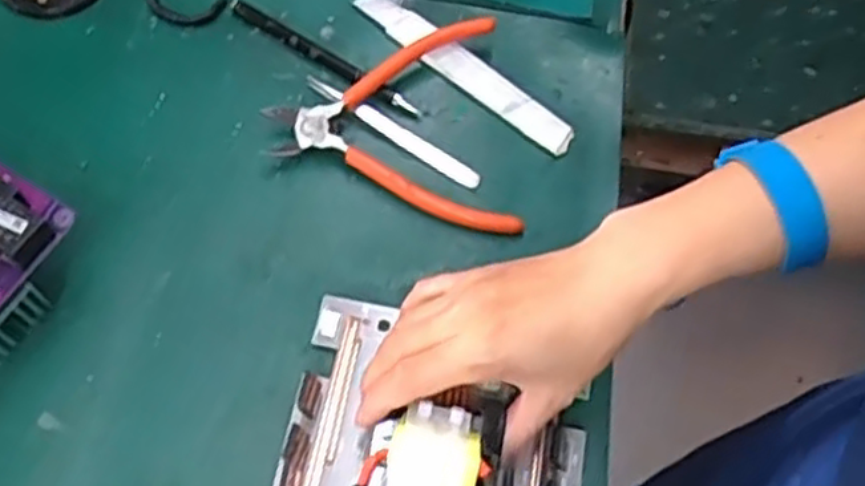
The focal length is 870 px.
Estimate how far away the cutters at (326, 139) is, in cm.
49.3
